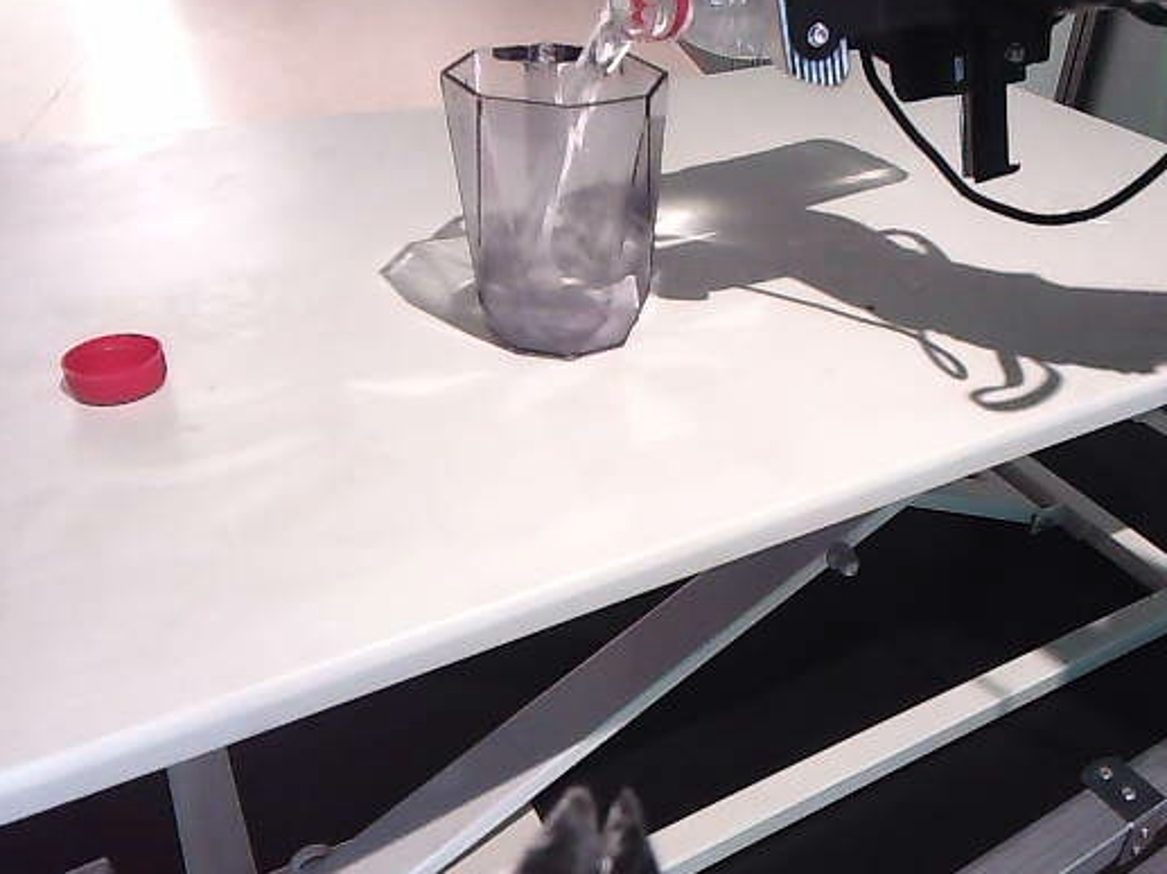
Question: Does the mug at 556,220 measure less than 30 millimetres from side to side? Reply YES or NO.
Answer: NO

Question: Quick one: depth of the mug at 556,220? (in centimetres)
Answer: 37.1 centimetres

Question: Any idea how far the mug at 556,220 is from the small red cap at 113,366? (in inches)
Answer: 6.4 inches

